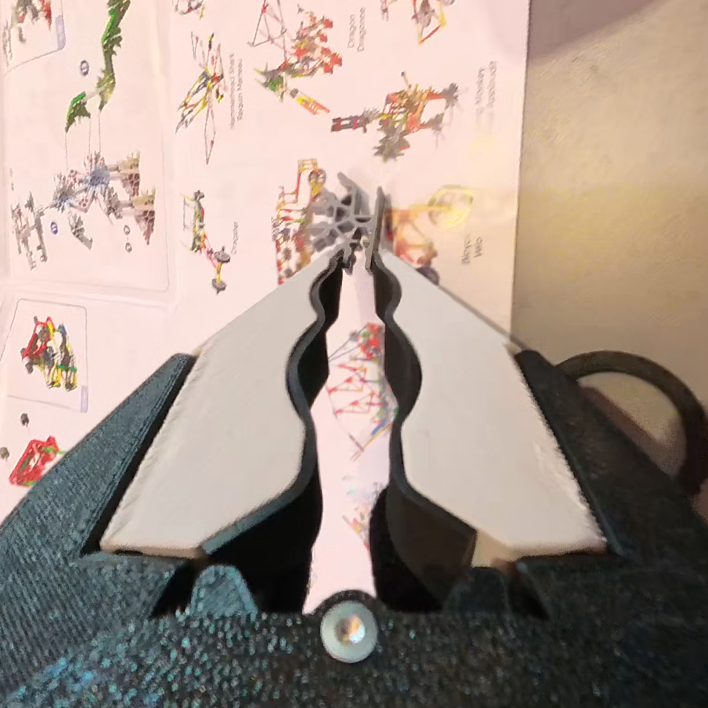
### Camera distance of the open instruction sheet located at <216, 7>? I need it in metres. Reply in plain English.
I'd estimate 0.180 meters.

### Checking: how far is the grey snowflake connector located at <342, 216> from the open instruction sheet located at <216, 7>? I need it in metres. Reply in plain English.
I get 0.099 meters.

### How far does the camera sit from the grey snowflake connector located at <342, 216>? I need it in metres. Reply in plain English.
The camera is 0.167 meters from the grey snowflake connector located at <342, 216>.

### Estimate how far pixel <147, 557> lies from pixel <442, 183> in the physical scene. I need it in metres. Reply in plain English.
Somewhere around 0.130 meters.

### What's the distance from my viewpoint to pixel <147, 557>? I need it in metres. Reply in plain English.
Approximately 0.065 meters.

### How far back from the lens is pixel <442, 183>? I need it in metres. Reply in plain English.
Approximately 0.153 meters.

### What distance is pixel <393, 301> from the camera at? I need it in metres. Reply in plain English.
I'd say 0.115 meters.

